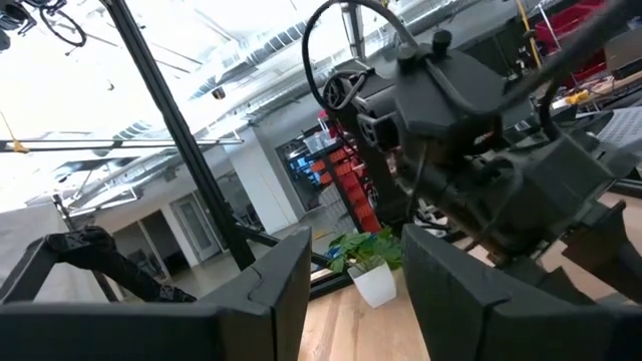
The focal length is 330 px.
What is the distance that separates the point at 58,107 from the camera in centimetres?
351.3

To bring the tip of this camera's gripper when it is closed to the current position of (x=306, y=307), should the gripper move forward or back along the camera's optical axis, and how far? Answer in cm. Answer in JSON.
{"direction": "back", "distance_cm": 1.7}

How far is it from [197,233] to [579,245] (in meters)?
5.70

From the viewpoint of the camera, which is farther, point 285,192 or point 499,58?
point 285,192

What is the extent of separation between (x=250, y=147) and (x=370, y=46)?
2480mm

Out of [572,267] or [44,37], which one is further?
[44,37]

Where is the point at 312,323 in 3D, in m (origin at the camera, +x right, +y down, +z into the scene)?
(-0.020, 0.278, 0.641)

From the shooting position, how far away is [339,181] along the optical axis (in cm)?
273.6

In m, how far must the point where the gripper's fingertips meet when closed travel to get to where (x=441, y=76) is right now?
0.15

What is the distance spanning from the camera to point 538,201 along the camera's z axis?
19.6 centimetres

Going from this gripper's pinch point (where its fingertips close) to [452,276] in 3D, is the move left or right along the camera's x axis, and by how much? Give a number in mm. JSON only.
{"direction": "right", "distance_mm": 18}

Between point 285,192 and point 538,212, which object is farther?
point 285,192

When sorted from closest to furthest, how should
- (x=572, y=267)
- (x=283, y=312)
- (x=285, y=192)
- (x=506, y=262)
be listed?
(x=283, y=312) → (x=506, y=262) → (x=572, y=267) → (x=285, y=192)

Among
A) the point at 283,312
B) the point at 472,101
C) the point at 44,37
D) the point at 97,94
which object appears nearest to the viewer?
the point at 283,312

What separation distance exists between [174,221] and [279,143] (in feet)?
6.97

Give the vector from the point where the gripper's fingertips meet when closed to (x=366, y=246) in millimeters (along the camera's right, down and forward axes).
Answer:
(67, 93, 465)

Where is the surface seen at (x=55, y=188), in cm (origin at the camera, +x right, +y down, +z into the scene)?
(-381.4, 7.2, 458.4)

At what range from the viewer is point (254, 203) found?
5.42 metres

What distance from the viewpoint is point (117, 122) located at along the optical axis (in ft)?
13.87

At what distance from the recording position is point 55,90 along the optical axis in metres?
3.30

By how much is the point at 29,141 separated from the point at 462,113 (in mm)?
4869

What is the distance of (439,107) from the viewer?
0.676 ft

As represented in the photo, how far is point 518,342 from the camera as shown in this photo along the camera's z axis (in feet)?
0.17

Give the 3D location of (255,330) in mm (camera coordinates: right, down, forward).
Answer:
(-10, 22, 48)

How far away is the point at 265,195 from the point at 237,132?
1146 mm

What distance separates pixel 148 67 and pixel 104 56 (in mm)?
3304

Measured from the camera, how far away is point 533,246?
0.22 metres
